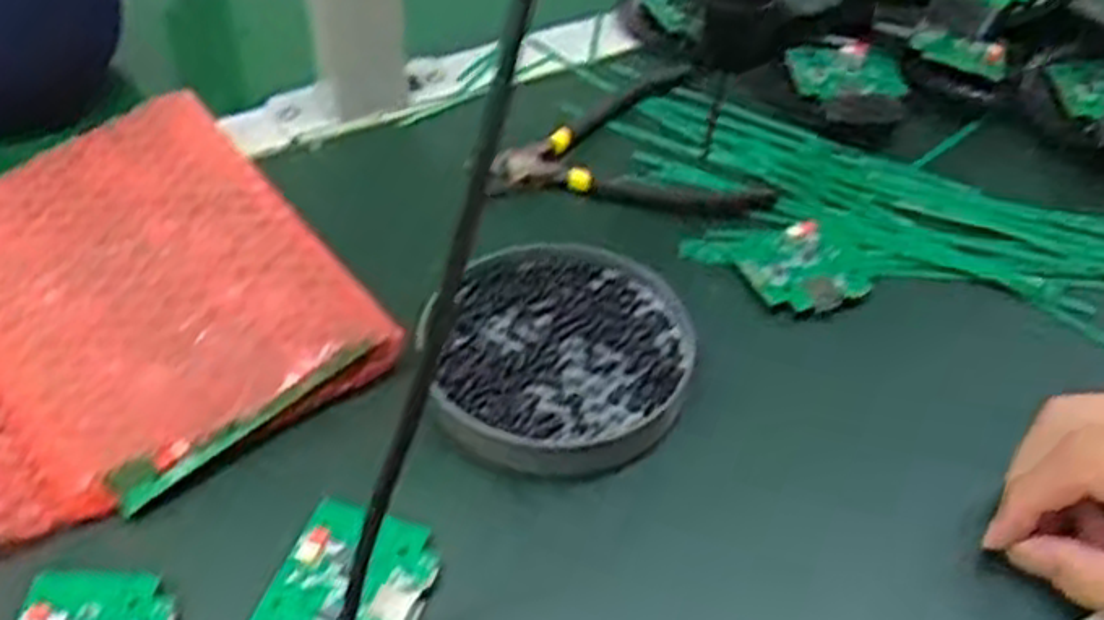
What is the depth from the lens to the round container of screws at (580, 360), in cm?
48.2
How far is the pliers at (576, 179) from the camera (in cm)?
58.9
